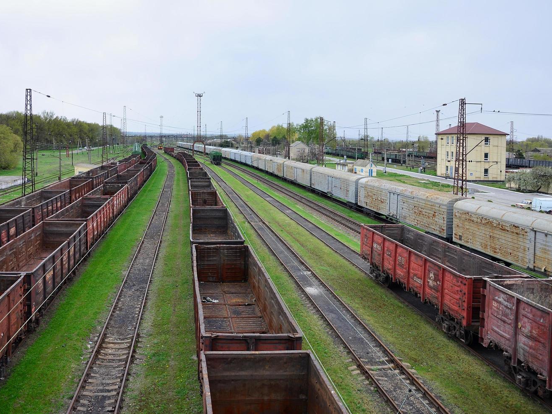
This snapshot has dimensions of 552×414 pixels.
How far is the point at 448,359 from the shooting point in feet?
43.8

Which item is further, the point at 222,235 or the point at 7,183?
the point at 7,183

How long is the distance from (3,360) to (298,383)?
25.5 ft

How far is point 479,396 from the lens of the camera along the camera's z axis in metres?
11.5

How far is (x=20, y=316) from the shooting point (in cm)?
1294

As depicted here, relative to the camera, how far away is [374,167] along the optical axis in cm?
7628

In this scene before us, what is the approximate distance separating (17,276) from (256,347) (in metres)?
7.58

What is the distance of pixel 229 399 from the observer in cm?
894

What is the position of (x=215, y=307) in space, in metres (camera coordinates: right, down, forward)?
(-1.97, 3.27, 15.35)

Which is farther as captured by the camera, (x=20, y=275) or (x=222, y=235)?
(x=222, y=235)

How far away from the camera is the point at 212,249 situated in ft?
58.2

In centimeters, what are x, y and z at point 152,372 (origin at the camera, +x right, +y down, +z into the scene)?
(-325, 435, 1233)

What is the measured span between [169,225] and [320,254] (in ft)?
40.4

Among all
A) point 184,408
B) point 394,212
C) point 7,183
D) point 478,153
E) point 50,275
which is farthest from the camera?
point 478,153

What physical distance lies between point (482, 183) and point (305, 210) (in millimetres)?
38454

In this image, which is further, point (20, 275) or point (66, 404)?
point (20, 275)

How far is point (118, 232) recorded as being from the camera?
96.9 ft

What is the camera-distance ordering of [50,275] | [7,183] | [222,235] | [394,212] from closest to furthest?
[50,275], [222,235], [394,212], [7,183]

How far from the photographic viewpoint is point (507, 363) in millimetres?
12086

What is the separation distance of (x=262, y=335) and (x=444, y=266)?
7.19 metres

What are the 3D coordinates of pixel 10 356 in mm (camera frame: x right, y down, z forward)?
(-6874, 3870, 12129)

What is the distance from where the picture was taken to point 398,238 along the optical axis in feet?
71.0

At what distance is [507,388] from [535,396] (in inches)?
25.2
